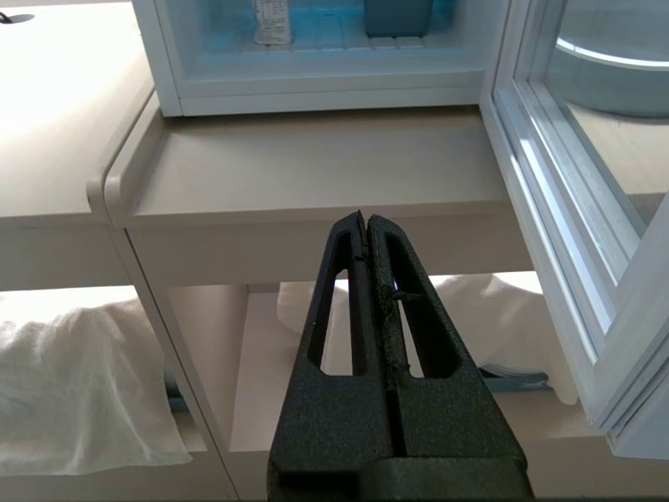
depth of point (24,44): 75.6 cm
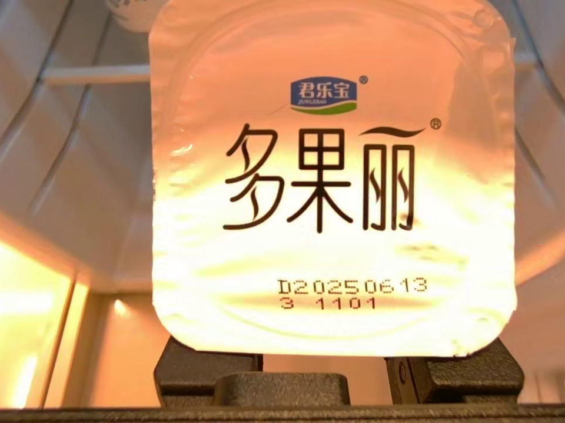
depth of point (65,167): 26.6 cm
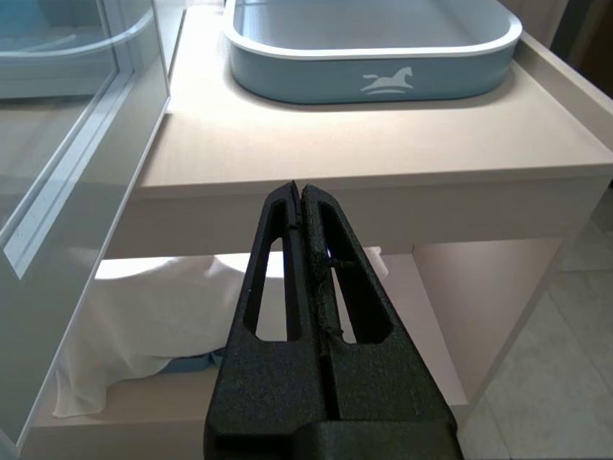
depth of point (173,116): 49.4 cm
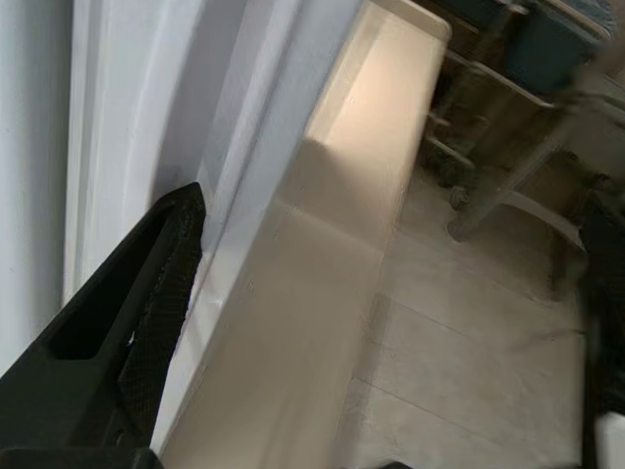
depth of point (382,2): 84.6 cm
